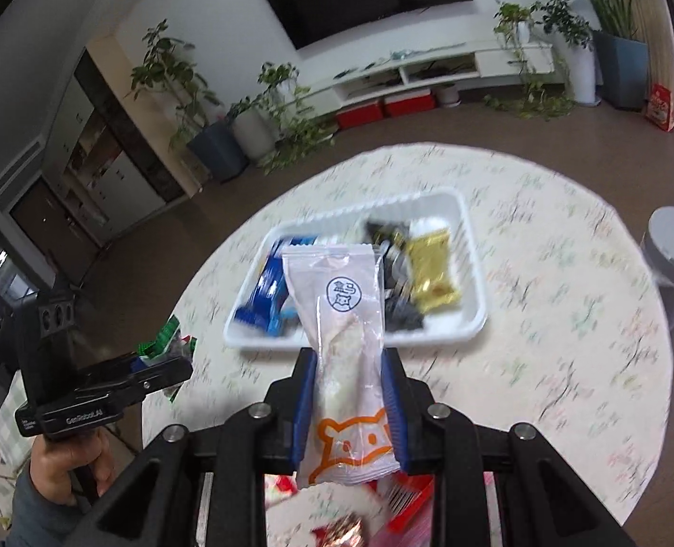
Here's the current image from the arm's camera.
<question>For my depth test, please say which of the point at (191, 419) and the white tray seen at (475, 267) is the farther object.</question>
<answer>My answer is the point at (191, 419).</answer>
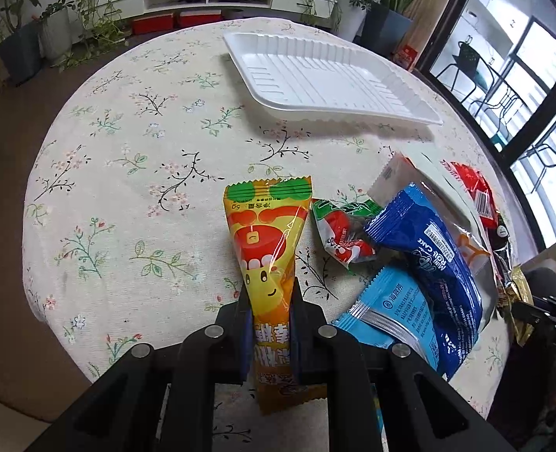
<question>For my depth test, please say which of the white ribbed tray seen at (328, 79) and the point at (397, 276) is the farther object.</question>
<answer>My answer is the white ribbed tray seen at (328, 79).</answer>
